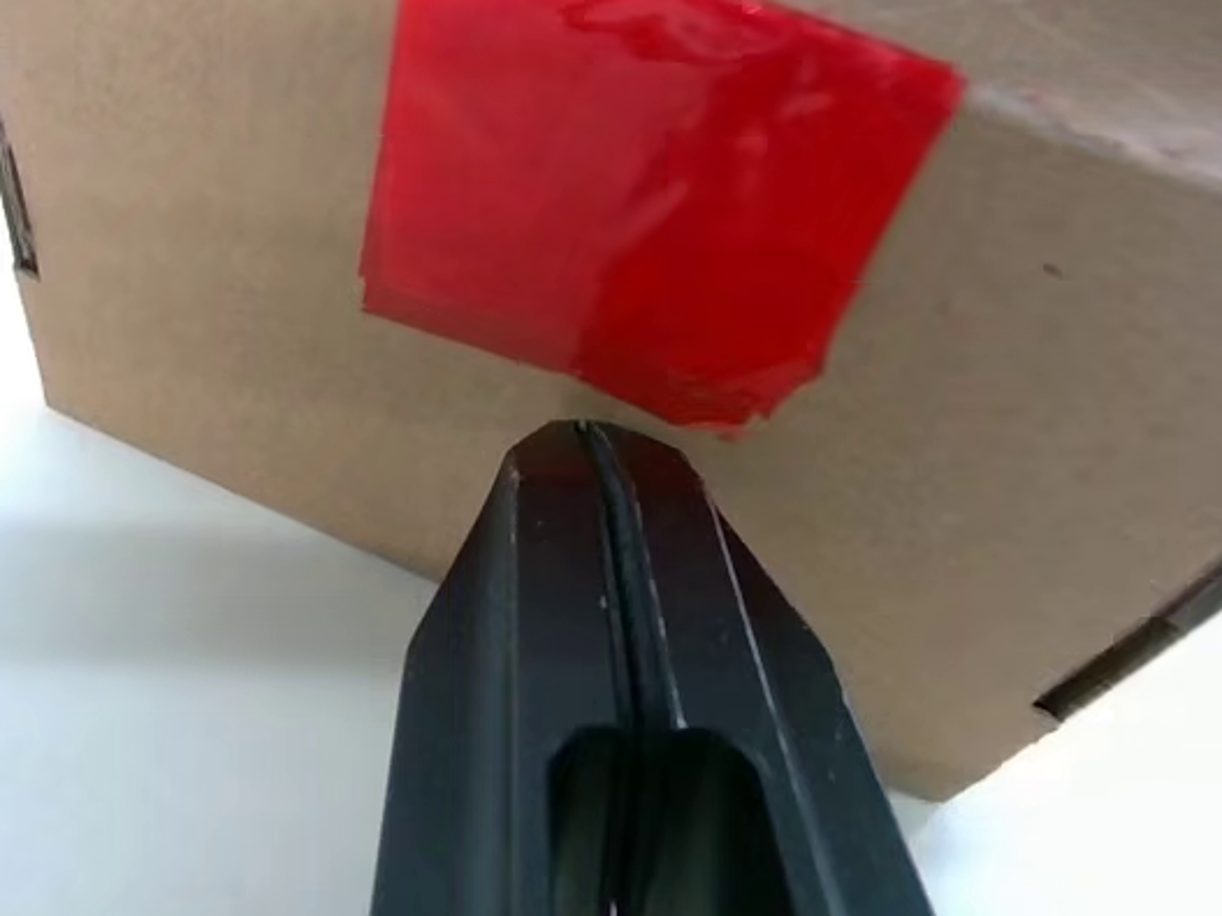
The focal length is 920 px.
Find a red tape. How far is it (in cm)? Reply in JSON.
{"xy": [636, 281], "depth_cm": 7.8}
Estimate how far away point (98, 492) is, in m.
0.124
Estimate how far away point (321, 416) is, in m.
0.107
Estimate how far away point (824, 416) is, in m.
0.081
